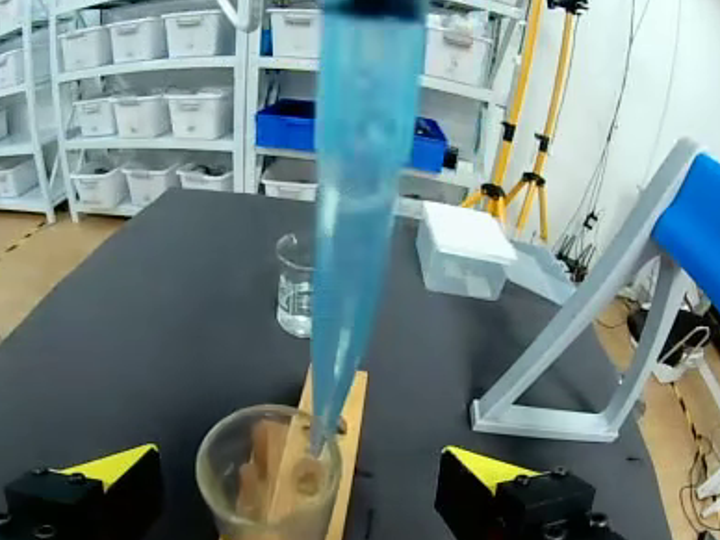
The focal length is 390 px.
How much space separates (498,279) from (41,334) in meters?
0.522

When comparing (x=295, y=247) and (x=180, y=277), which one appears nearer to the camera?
(x=295, y=247)

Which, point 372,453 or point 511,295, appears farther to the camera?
point 511,295

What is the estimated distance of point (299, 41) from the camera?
1.506 meters

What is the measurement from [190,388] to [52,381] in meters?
0.136

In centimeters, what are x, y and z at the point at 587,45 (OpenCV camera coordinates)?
(136.1, -132.4, 171.7)

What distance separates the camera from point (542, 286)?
475 millimetres

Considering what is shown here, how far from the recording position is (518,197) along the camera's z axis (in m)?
2.162

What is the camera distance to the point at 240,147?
5.696 feet

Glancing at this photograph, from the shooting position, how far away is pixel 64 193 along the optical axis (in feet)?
6.718

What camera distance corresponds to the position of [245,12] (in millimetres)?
1396

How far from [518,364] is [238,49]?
67.91 inches

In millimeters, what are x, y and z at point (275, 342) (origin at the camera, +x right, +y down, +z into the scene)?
(-79, 68, 358)

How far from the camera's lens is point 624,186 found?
2.113 meters

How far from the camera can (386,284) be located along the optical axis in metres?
0.469

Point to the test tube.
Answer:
(268,522)

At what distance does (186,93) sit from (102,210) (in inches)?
34.34

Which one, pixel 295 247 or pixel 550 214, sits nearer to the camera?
pixel 295 247
